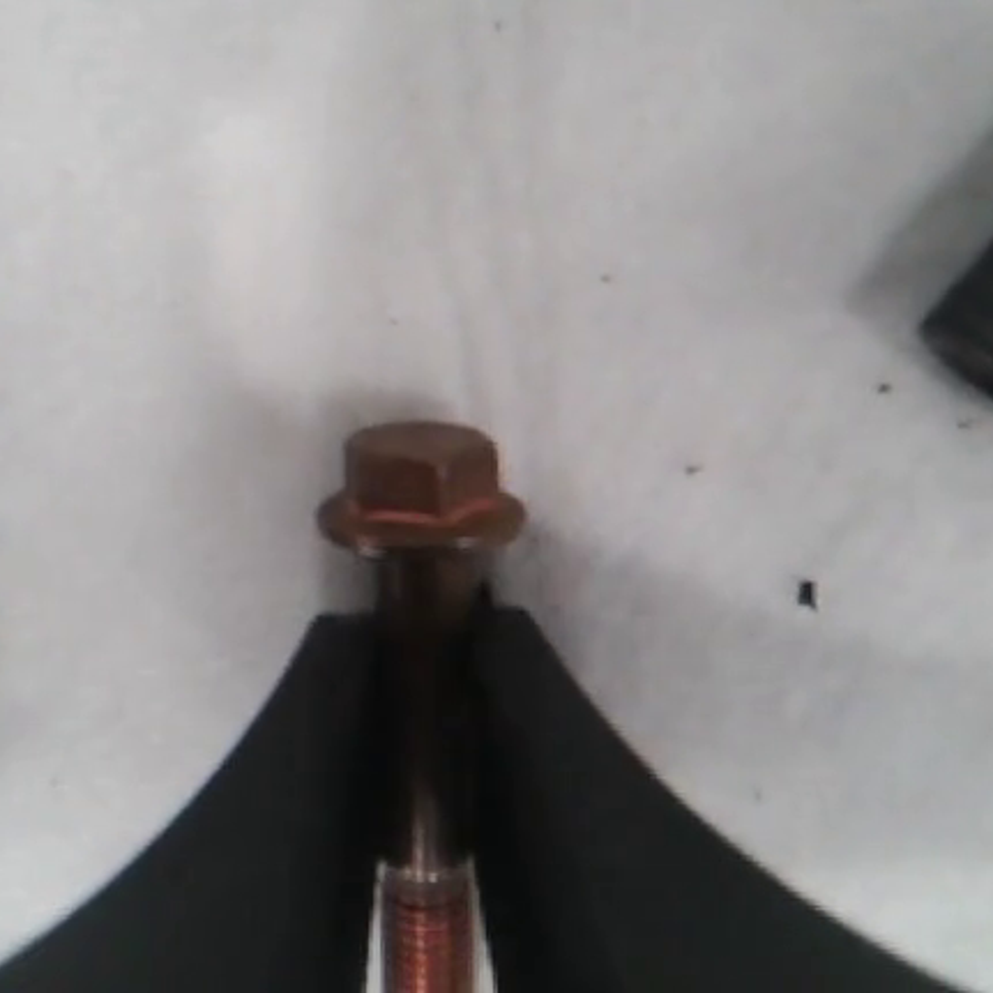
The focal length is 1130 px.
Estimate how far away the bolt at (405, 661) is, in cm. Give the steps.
Actual size ≈ 4.6 cm
Edges: (380, 891), (432, 421)
Size in the image = √((432 - 380)² + (891 - 421)²) = 473 px
Depth = focal length × actual size / size in the image = 1130 × 4.6 / 473 = 11.0 cm
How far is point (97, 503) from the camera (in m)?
0.123
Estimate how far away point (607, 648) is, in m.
0.120
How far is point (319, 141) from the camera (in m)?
0.115
